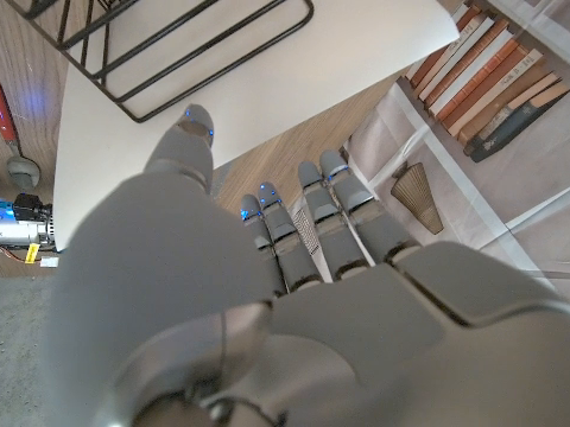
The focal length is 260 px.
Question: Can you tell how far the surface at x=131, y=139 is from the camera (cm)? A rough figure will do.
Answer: Looks like 19 cm.

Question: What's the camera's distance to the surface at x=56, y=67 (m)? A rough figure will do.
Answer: Approximately 0.33 m.

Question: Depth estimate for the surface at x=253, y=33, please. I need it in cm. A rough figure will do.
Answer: It's roughly 19 cm from the lens.

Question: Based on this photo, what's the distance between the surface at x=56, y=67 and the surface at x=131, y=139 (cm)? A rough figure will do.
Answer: I'd say 26 cm.

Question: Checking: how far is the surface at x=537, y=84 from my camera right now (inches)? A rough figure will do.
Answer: 14 in from the camera.

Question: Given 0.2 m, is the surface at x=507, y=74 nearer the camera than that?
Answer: no

